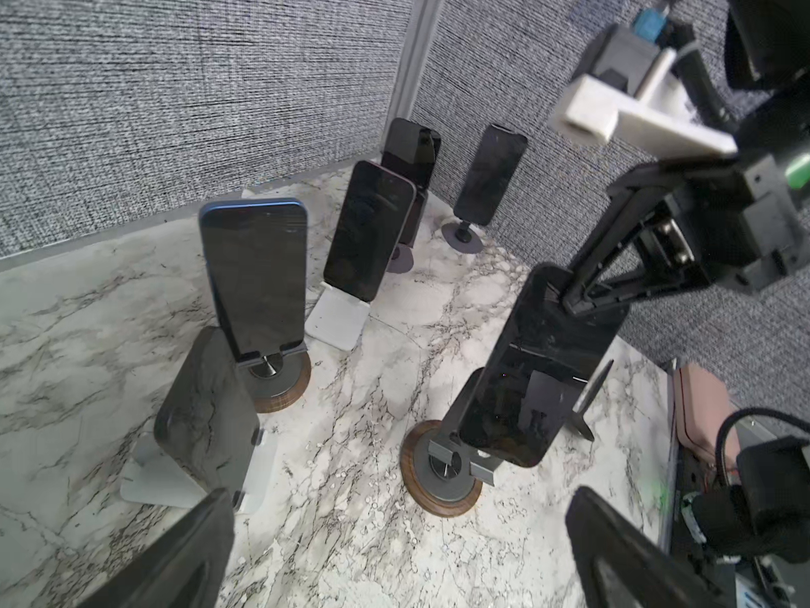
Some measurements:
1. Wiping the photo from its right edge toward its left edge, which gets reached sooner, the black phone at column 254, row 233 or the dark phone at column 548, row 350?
The dark phone.
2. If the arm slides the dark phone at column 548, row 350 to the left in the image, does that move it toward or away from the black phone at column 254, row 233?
Toward.
